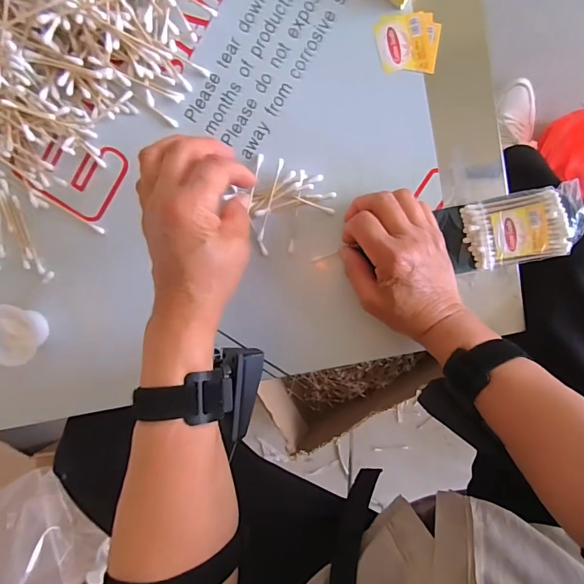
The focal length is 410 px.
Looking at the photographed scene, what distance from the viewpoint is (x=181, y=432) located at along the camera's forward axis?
0.938ft

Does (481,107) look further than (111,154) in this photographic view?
No

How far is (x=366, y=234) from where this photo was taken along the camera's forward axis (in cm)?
32.1

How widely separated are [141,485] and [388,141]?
32.2 cm

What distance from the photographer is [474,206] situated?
34.0 centimetres

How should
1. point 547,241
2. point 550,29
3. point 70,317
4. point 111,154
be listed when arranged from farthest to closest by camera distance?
point 550,29, point 70,317, point 111,154, point 547,241

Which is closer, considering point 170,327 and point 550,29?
point 170,327

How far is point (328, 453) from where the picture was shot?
2.873 ft

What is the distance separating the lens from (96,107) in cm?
39.1

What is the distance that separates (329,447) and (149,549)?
662mm

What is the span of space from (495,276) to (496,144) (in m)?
0.12

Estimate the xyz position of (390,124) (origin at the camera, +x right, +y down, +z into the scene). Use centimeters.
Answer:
(8.9, -14.5, 35.4)

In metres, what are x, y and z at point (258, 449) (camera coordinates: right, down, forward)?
(-0.062, 0.341, 0.908)

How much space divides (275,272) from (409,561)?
25.8cm

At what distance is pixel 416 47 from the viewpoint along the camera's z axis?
340 millimetres

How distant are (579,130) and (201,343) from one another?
0.65 metres

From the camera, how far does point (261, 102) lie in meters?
0.37

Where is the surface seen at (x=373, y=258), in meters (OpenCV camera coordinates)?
(0.067, -0.026, 0.320)

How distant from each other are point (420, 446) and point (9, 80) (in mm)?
834

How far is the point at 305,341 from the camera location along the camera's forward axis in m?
0.39

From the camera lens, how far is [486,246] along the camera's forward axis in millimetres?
336

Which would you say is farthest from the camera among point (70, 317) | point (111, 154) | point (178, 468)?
point (70, 317)

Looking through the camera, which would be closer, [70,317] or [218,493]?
[218,493]
